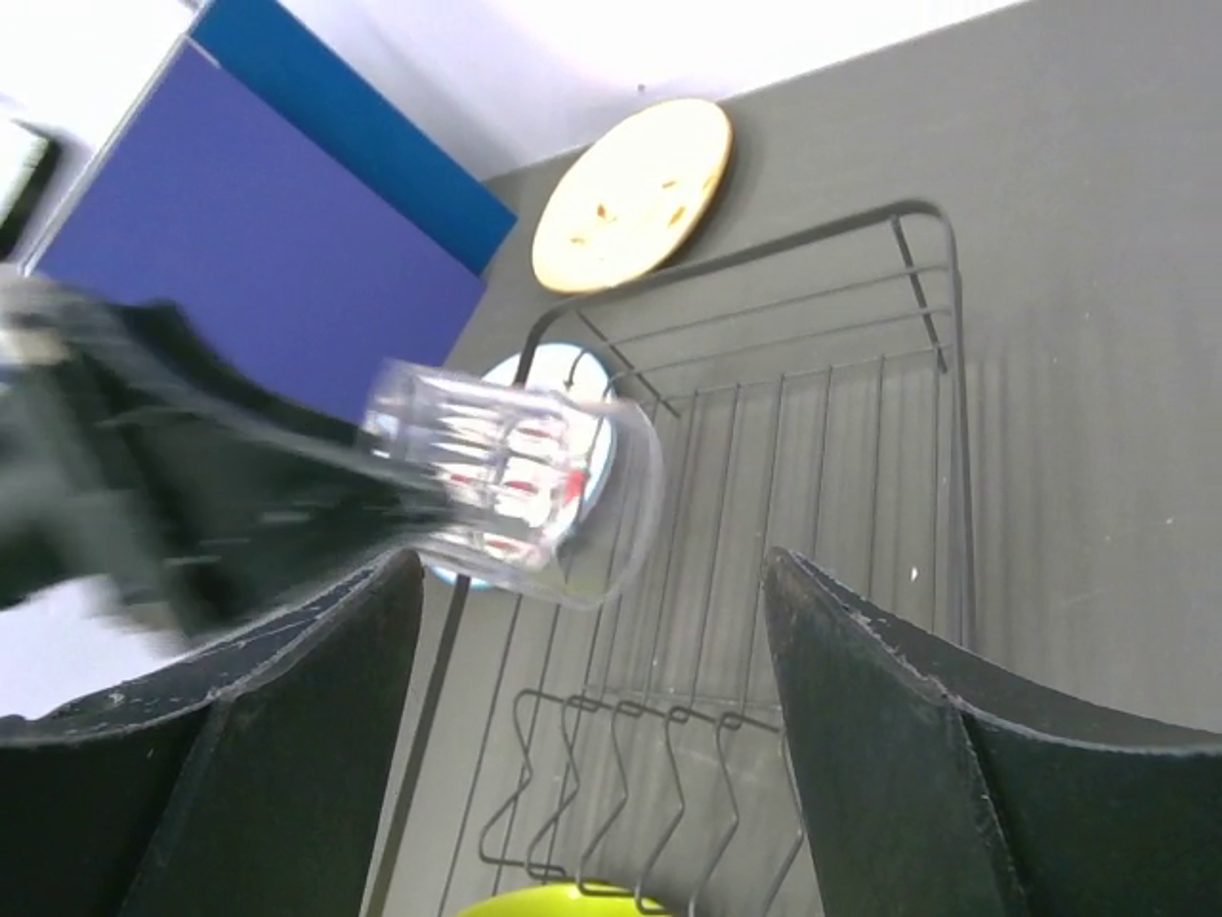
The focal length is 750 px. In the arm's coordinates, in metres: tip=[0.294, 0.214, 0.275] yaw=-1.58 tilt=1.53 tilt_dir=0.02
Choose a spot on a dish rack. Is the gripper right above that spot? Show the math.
Dish rack: pixel (791, 363)
Going straight down, the gripper lands at: (960, 804)
Offset right in the picture ≈ -0.028 m
Offset up in the picture ≈ 0.264 m
Picture right, in the arm's axes = (cos(yaw), sin(yaw)) = (cos(-1.58), sin(-1.58)) = (-0.009, -1.000)
Picture up, in the arm's axes = (-sin(yaw), cos(yaw)) = (1.000, -0.009)
Move = offset right * picture right + offset up * picture up = -0.028 * (-0.009, -1.000) + 0.264 * (1.000, -0.009) = (0.264, 0.026) m
Goal = tip + move = (0.294, 0.214) + (0.264, 0.026) = (0.558, 0.240) m
Length of the move = sqrt(0.264^2 + 0.026^2) = 0.265 m
Lined up (within 0.02 m)? 0.265 >= 0.02, so no
